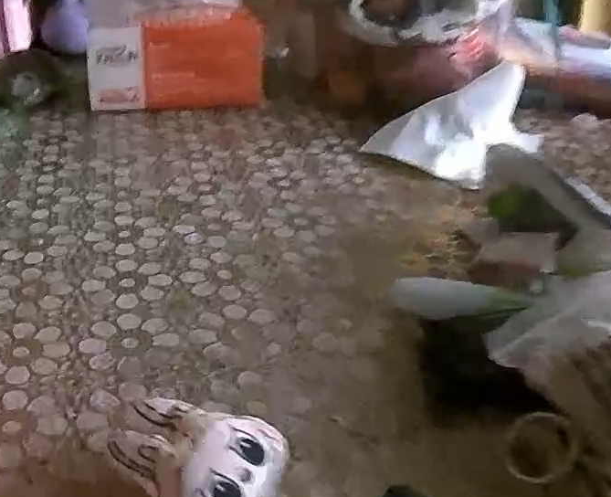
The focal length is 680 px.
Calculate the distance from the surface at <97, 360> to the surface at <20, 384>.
3.5 centimeters
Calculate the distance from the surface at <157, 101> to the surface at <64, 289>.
22.6 centimeters
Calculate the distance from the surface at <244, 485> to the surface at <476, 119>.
34.7 centimeters
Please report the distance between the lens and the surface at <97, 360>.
27.9 centimeters
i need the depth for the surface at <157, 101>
50.5 centimeters
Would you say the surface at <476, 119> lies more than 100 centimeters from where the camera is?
No
